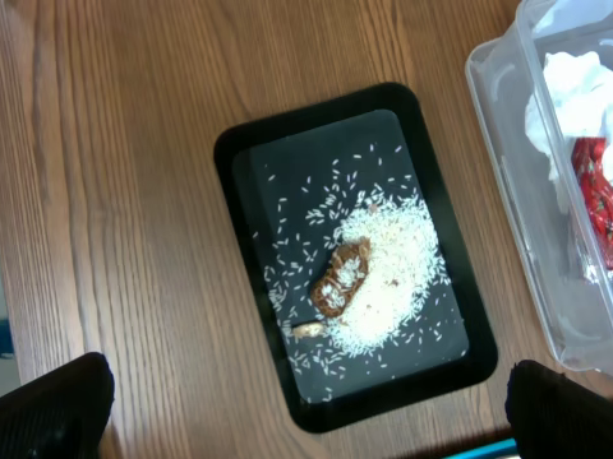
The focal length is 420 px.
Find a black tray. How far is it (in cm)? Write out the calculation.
Position in the image: (277, 151)
Endpoints: (309, 107), (400, 406)
Size in pixels = √((400 - 309)² + (406 - 107)²) = 313 px
Actual size ≈ 28.7 cm
Depth = focal length · actual size / size in pixels = 420 · 28.7 / 313 = 38.5 cm
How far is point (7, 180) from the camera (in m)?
0.39
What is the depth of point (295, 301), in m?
0.39
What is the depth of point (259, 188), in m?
0.39
